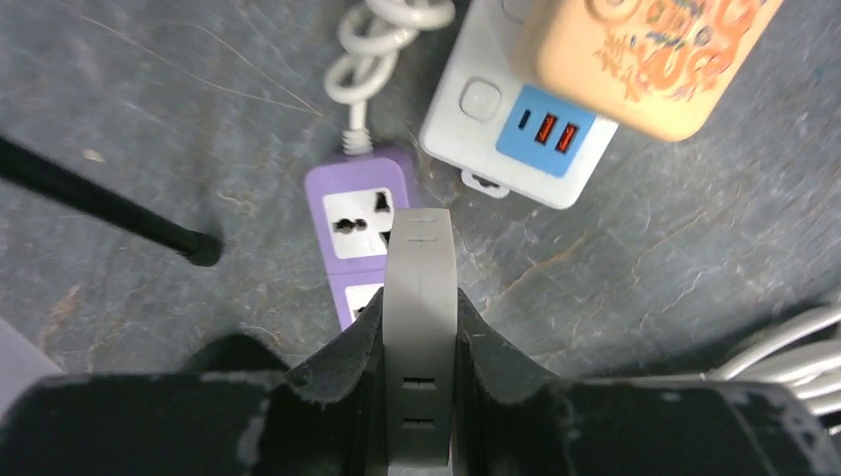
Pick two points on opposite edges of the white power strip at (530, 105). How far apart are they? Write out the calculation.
Physical span ~ 7.8 cm
Endpoints: (445, 71), (611, 138)
Apparent span = sqrt((611 - 445)**2 + (138 - 71)**2) = 179 px
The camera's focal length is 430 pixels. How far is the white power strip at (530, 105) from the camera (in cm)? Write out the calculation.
Depth = focal length * physical span / apparent span = 430 * 7.8 / 179 = 18.7 cm
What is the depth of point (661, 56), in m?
0.119
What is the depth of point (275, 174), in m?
0.235
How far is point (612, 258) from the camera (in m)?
0.236
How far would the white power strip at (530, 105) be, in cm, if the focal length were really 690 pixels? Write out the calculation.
Depth = focal length * physical span / apparent span = 690 * 7.8 / 179 = 30.1 cm
